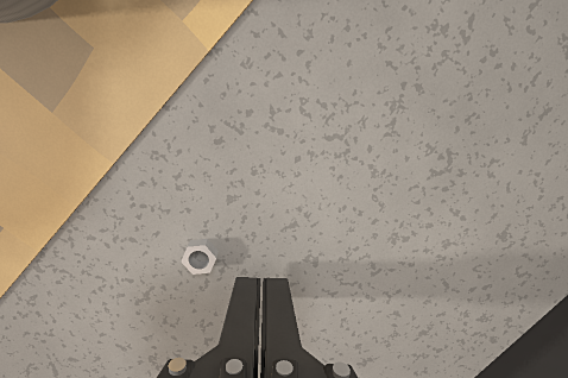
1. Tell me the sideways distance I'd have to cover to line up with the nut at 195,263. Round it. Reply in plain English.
For the nut at 195,263: 3 cm left.
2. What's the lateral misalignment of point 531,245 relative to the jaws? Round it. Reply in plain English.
12 cm right or so.
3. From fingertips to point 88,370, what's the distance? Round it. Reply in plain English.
The fingertips are 10 cm from point 88,370.
